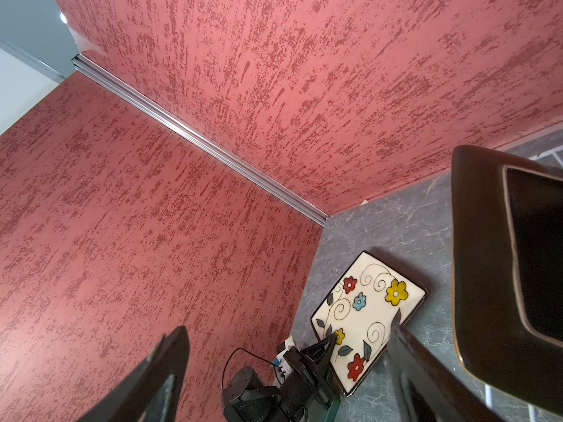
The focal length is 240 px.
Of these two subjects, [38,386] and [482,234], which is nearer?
[482,234]

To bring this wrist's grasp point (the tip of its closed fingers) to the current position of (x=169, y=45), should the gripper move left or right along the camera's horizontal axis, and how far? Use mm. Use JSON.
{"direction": "left", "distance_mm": 259}

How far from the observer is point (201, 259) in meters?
0.75

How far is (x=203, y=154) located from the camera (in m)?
0.83

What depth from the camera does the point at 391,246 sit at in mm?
547

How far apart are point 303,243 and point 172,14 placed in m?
0.72

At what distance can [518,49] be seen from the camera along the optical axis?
1.035 ft

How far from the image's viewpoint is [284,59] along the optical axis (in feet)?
1.50

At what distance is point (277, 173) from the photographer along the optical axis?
2.729ft

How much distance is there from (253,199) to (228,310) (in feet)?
1.16

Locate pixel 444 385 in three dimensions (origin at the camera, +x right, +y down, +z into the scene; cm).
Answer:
(4.3, 4.3, 6.2)

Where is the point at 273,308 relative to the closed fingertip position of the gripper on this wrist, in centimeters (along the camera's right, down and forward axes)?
(-2.6, 25.8, 71.3)

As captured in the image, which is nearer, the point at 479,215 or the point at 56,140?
the point at 479,215

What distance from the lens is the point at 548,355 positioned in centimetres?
14.6

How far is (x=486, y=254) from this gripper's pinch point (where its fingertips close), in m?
0.17

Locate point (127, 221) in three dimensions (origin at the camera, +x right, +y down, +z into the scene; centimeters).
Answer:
(-44.5, 2.6, 69.3)

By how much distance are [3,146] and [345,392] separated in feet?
3.20

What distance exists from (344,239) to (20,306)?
0.83m

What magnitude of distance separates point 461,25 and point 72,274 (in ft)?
3.04

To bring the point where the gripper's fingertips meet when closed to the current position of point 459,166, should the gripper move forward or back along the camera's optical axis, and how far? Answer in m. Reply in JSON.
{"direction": "forward", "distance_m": 0.126}

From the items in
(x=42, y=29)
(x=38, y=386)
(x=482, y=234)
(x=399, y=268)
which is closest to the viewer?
(x=482, y=234)

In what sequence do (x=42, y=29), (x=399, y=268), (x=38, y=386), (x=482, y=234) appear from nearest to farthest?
1. (x=482, y=234)
2. (x=399, y=268)
3. (x=38, y=386)
4. (x=42, y=29)

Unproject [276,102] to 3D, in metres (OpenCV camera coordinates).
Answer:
(-0.013, -0.243, 0.559)

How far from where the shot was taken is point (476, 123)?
42.3cm

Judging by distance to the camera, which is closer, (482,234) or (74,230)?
(482,234)

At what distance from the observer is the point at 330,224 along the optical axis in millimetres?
869

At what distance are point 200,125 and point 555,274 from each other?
2.689ft
